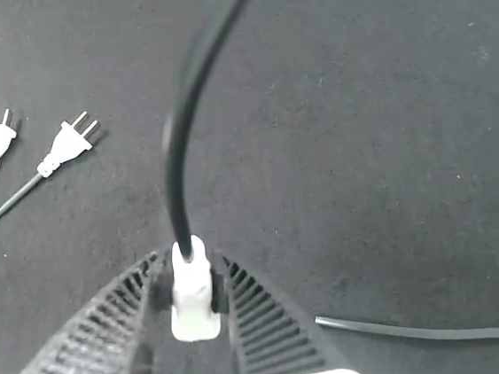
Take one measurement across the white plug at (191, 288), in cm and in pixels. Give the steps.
Real size ≈ 1.2 cm
Endpoints: (173, 288), (212, 288)
Size in the image = 212 - 173 = 39 px
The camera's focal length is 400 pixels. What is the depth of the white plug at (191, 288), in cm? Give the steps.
Distance from the camera = focal length · real size / size in the image = 400 · 1.2 / 39 = 12.3 cm
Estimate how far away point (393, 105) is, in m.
0.248
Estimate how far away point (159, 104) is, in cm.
27.9
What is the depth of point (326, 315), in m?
0.213
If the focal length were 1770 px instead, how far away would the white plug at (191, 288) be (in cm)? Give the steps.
Distance from the camera = focal length · real size / size in the image = 1770 · 1.2 / 39 = 54.5 cm
